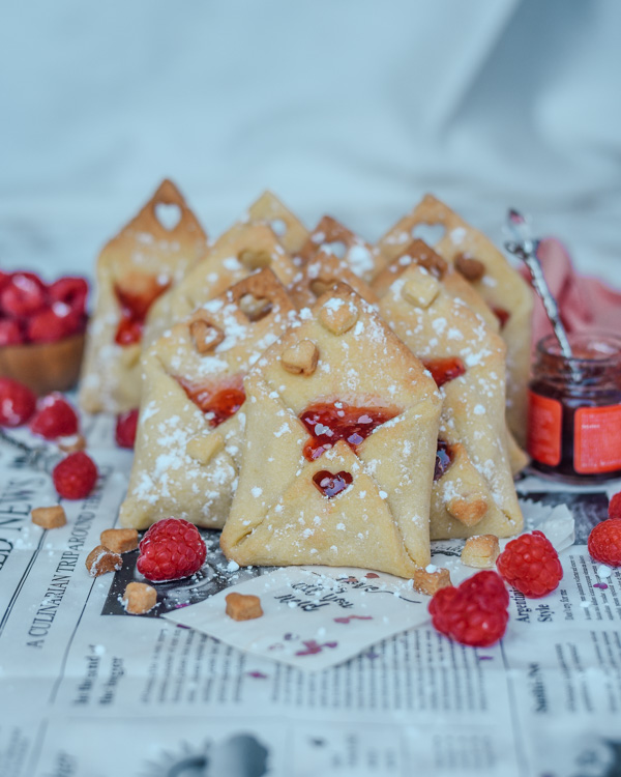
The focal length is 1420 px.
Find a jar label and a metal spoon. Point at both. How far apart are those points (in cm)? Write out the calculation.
Jar label: pixel (544, 429), depth ≈ 53.6 cm
Metal spoon: pixel (536, 272), depth ≈ 55.0 cm
Offset in the image plane ≈ 6.0 cm
Depth offset = 55.0 − 53.6 = 1.4 cm
Distance = √(offset in the image plane² + depth offset²) = √(6.0² + 1.4²) = 6.2 cm
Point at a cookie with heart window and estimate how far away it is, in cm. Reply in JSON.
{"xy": [336, 448], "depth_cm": 46.0}
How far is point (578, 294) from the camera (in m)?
0.65
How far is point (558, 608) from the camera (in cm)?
44.6
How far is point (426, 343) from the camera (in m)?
0.50
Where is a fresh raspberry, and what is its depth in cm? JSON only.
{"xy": [472, 610], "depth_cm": 42.4}
